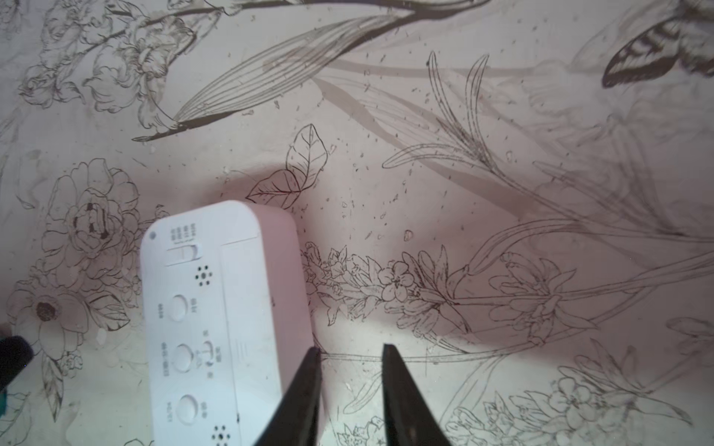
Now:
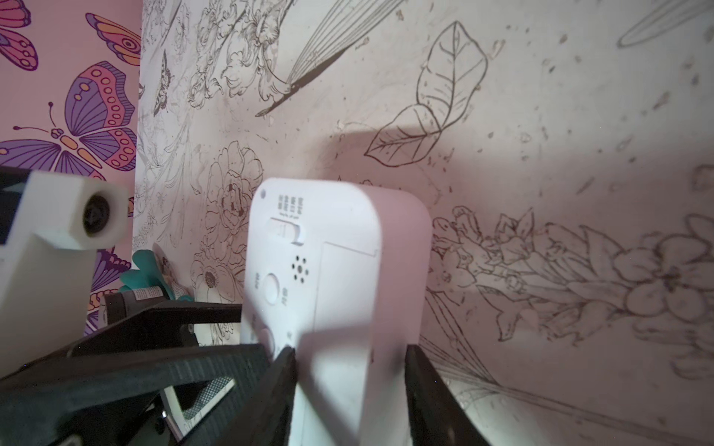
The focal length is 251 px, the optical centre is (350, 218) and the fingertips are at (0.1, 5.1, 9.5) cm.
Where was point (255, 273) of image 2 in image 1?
[157, 304]
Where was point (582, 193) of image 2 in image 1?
[367, 239]
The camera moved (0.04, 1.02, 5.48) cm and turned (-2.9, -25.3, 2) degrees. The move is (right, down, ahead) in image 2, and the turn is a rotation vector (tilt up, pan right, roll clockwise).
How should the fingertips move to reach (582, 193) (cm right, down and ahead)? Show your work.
Match in image 1: (367, 239)
Lens distortion: small
Corrected for the turn = (367, 239) rotated by (2.9, 25.3, -2) degrees = (491, 225)
Disparity in x = 491 - 582 = -91 px
Pixels from centre = 491 - 350 = 141 px
Depth = (focal length × move right - pixels from centre × move ahead) / disparity = (251 × 0.04 - 141 × 5.48) / (-91) = (10.04 - 772.68) / (-91) = -762.64 / (-91) = 8.4 cm
Right of the camera = (x - centre x) × depth / focal length = (582 - 350) × 8.4 / 251 = 7.8 cm
Down from the camera = (y - centre y) × depth / focal length = (193 - 218) × 8.4 / 251 = -0.8 cm
From the fingertips = (right, down, depth) - fingertips = (7.8, -0.8, 8.4) - (0.1, 5.1, 9.5) = (7.7, -5.9, -1.1) cm
If I closed now, would that point be between the fingertips? no
